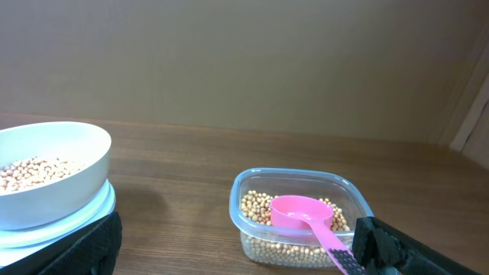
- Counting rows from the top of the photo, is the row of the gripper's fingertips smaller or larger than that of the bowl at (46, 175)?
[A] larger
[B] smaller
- [A] larger
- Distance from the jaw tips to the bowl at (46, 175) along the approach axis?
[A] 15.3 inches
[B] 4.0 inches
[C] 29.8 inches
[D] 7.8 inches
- [D] 7.8 inches
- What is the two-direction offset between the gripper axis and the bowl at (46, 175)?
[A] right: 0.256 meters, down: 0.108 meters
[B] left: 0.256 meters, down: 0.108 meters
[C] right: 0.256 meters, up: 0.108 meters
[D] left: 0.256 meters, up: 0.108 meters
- [B] left: 0.256 meters, down: 0.108 meters
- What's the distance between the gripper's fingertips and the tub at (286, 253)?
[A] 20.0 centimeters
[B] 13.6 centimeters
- [A] 20.0 centimeters
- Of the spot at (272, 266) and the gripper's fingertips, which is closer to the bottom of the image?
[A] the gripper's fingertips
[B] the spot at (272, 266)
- [B] the spot at (272, 266)
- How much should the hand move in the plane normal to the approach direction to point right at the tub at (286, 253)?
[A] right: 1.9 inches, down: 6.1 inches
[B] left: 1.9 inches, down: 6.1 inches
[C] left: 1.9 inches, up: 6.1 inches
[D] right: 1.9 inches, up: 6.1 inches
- [A] right: 1.9 inches, down: 6.1 inches
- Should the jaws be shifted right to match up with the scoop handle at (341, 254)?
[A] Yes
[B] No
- [A] Yes
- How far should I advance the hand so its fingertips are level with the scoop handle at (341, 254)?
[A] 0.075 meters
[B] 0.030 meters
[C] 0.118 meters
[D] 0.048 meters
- [A] 0.075 meters
